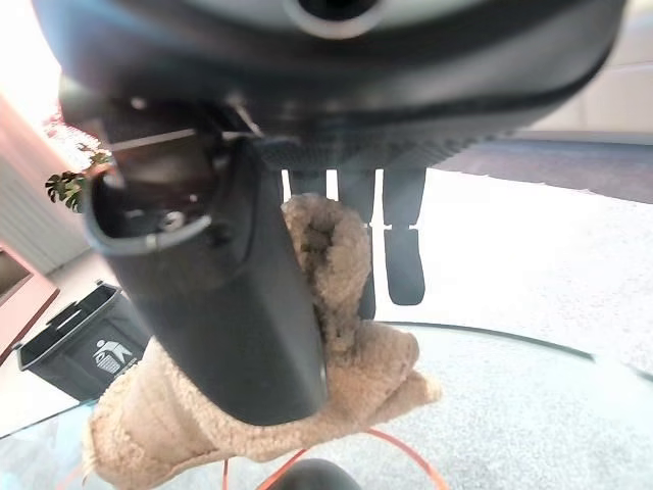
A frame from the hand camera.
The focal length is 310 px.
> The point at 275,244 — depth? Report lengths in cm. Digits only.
6.3
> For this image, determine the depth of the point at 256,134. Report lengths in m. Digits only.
0.058
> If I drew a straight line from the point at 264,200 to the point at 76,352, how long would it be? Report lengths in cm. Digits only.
83.6
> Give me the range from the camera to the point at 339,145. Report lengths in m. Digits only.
0.067
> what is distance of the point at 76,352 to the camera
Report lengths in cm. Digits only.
66.0
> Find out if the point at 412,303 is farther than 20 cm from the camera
no
